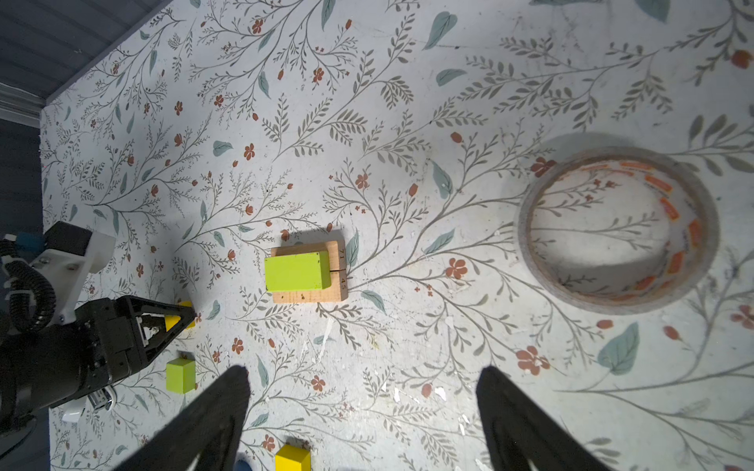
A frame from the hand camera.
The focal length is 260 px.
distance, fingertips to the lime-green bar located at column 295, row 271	148 millimeters
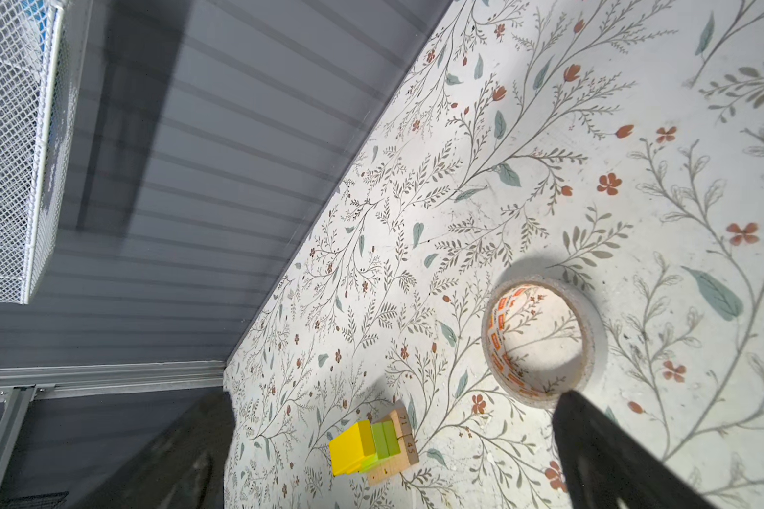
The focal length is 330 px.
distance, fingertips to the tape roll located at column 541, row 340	219 millimeters
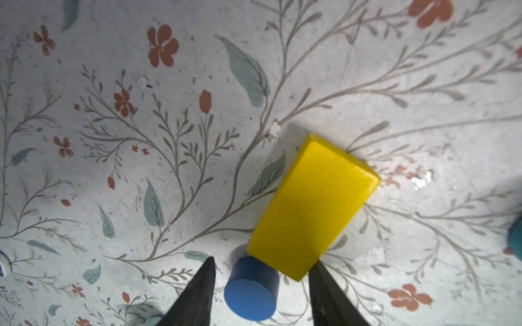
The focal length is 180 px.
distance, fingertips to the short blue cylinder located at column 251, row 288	12 millimeters
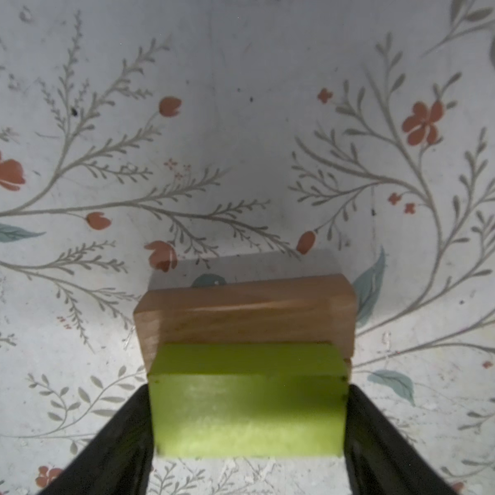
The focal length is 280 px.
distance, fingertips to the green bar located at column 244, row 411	9 millimeters
